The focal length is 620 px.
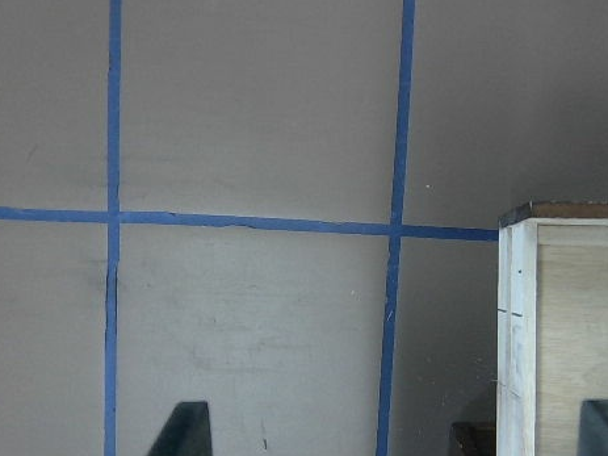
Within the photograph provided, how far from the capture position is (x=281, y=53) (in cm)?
51.0

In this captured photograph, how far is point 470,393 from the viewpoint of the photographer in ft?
1.676

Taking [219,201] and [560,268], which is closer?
[560,268]

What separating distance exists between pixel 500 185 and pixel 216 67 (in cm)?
25.4

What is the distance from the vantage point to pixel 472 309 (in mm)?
507

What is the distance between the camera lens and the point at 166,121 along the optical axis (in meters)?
0.522

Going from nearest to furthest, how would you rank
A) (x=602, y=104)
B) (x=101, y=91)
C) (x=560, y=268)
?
(x=560, y=268) → (x=602, y=104) → (x=101, y=91)

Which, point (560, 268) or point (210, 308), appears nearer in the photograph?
point (560, 268)

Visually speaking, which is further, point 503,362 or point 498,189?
point 498,189

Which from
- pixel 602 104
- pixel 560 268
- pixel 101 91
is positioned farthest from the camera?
pixel 101 91

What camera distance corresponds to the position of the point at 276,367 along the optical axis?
1.721 ft

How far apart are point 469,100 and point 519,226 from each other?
175 millimetres

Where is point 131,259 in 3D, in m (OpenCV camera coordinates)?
(-0.145, 0.027, 0.530)

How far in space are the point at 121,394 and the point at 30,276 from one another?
12.7 cm

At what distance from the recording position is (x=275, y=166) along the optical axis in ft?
1.692

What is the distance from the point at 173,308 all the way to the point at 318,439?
0.168m

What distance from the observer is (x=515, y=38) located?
493 mm

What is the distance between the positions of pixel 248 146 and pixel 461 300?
21.9cm

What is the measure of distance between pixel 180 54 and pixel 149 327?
0.753ft

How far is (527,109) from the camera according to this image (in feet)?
1.625

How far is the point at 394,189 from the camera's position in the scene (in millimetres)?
508

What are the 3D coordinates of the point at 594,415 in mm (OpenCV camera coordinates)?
(63, 41, 127)

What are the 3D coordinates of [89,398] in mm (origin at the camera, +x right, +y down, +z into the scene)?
(-185, 148, 540)
